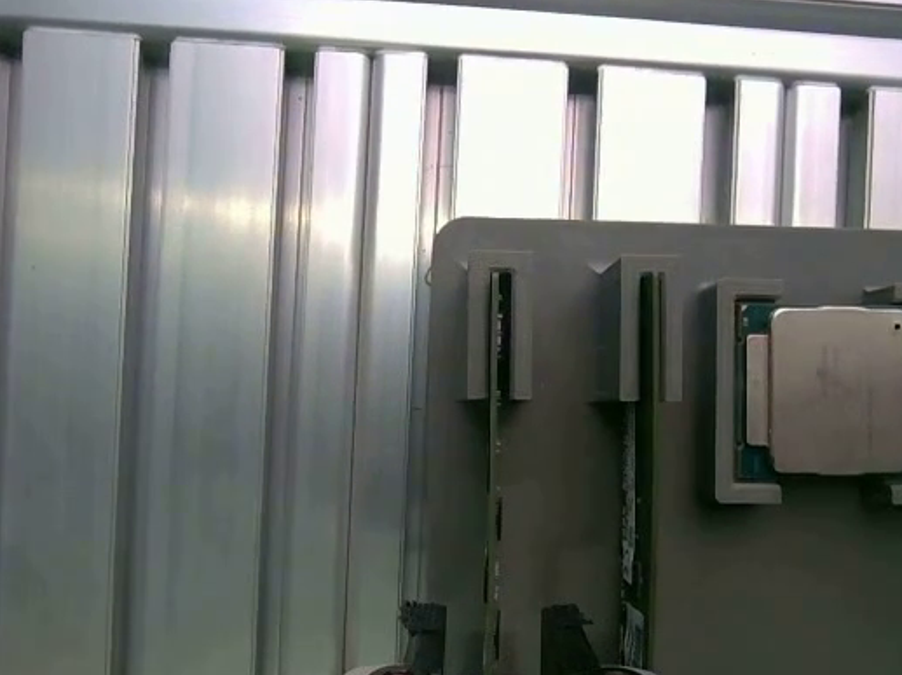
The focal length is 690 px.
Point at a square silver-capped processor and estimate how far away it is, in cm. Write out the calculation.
Location: (841, 361)
Endpoints: (841, 307), (841, 475)
Apparent size = 475 - 307 = 168 px
True size ~ 4.3 cm
Depth = focal length * true size / apparent size = 690 * 4.3 / 168 = 17.7 cm
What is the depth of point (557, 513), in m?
0.185
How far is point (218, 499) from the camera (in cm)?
18.9
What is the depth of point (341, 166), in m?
0.191
